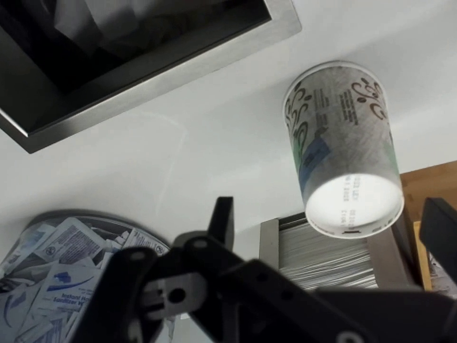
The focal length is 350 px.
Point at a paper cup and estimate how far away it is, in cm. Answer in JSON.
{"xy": [335, 104], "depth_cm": 24.1}
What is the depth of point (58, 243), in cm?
37.2
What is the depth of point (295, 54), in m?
0.270
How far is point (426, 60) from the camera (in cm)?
26.8
